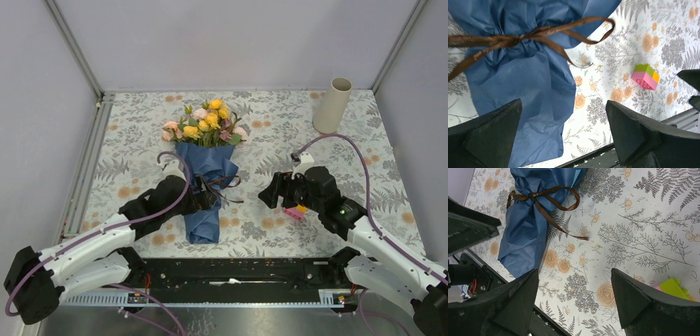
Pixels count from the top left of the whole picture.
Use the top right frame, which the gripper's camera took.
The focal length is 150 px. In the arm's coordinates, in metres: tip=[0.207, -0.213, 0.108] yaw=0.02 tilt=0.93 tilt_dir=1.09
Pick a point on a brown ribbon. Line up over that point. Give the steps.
Brown ribbon: at (508, 40)
Where the gripper would land: (551, 100)
Offset right in the image ≈ -0.040 m
Offset up in the image ≈ 0.067 m
Image right, in the arm's axes = (cos(yaw), sin(yaw)) = (cos(0.02), sin(0.02)) = (1.000, 0.020)
Image up, in the arm's axes = (-sin(yaw), cos(yaw)) = (-0.020, 1.000)
Move = offset right × image right + offset up × image up = -0.040 × (1.000, 0.020) + 0.067 × (-0.020, 1.000) = (-0.041, 0.066) m
Goal = tip + move = (0.207, -0.213) + (-0.041, 0.066) = (0.166, -0.147) m
Length of the move = √((-0.041)² + 0.066²) = 0.078 m
Lined up already (within 0.02 m)? 0.078 ≥ 0.02, so no
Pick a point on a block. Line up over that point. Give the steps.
Block: at (646, 76)
Where the gripper would land: (551, 100)
Offset right in the image ≈ 0.263 m
Offset up in the image ≈ 0.023 m
Image right, in the arm's axes = (cos(yaw), sin(yaw)) = (cos(0.02), sin(0.02)) = (1.000, 0.020)
Image up, in the arm's axes = (-sin(yaw), cos(yaw)) = (-0.020, 1.000)
Move = offset right × image right + offset up × image up = 0.263 × (1.000, 0.020) + 0.023 × (-0.020, 1.000) = (0.263, 0.028) m
Goal = tip + move = (0.207, -0.213) + (0.263, 0.028) = (0.470, -0.185) m
Length of the move = √(0.263² + 0.028²) = 0.264 m
Lined up already (within 0.02 m)? 0.264 ≥ 0.02, so no
